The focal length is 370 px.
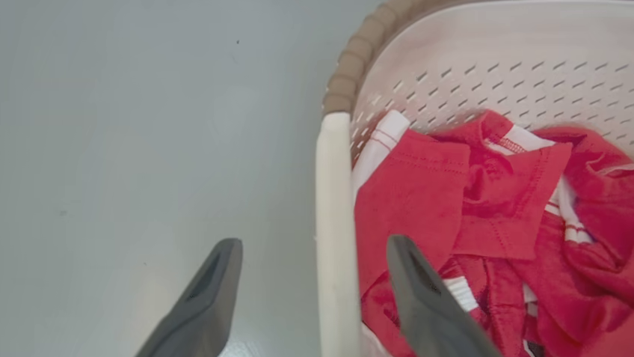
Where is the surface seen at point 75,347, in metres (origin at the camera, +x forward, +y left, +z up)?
(0.193, 0.135, -0.094)

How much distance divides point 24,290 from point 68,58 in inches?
5.43

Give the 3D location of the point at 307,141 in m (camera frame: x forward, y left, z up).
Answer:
(0.238, 0.006, 0.023)

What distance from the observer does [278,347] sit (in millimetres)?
207

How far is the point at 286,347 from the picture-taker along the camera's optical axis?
0.208 meters

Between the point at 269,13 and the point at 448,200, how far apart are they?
16.9 cm

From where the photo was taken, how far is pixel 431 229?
0.192 meters

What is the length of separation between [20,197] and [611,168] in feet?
1.111

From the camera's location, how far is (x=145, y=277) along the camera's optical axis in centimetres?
20.7

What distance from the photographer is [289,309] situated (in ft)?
0.700

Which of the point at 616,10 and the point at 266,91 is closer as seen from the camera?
the point at 616,10

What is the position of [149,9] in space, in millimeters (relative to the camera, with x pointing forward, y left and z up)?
(241, 105, 106)

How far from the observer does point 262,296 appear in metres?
0.213

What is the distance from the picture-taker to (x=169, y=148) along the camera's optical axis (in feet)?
0.735

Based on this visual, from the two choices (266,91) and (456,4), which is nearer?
(456,4)

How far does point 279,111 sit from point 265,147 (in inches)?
1.02

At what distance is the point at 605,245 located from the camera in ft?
0.643

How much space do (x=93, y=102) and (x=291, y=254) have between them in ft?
0.489

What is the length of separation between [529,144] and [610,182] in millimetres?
50

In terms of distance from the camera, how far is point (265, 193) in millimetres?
228
